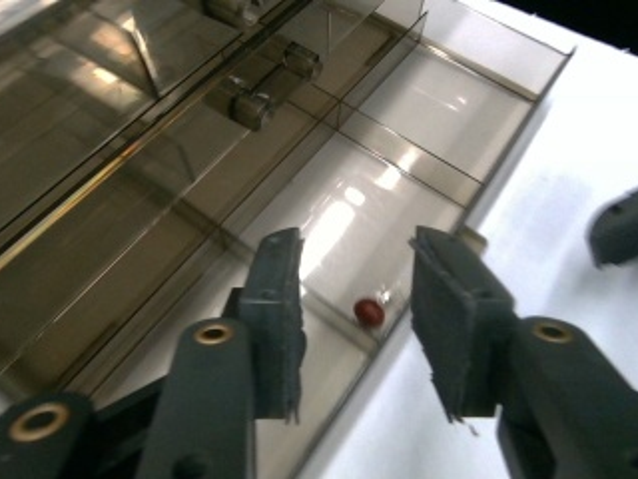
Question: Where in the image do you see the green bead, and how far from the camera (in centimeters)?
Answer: I can't see the green bead here.

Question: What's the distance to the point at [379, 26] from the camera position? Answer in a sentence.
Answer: It's roughly 21.5 cm from the lens.

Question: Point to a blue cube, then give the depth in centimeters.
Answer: This image doesn't seem to have a blue cube in it.

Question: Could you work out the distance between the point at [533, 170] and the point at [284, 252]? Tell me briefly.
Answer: Estimated: 14.8 cm.

